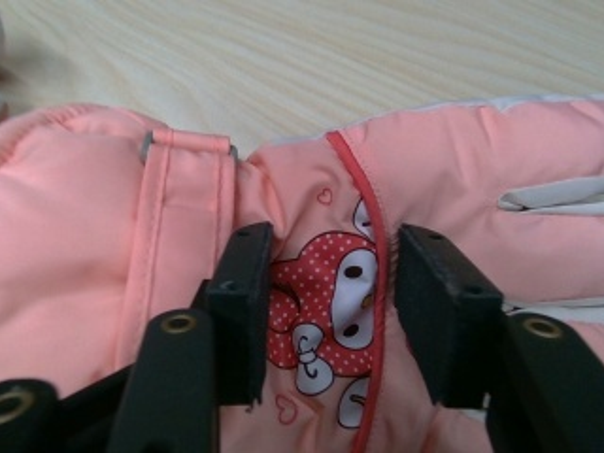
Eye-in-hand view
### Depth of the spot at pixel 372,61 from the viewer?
around 18.1cm

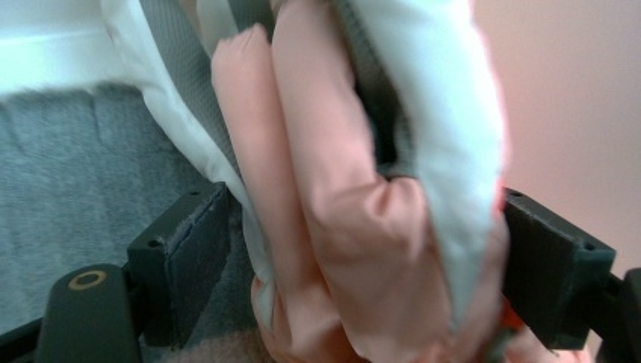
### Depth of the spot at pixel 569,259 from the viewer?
around 6.5cm

